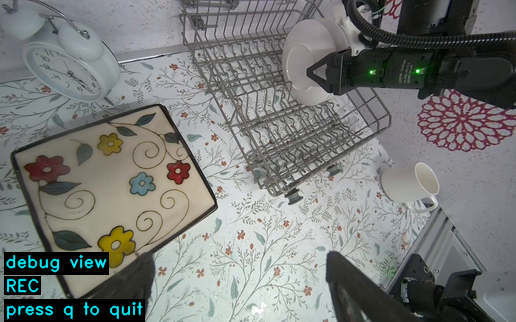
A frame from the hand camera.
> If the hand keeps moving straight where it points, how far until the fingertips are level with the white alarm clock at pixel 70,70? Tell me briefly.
262 mm from the fingertips.
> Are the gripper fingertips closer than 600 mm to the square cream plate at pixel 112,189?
Yes
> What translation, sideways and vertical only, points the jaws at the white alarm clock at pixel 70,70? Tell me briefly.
272 mm to the left and 79 mm up.
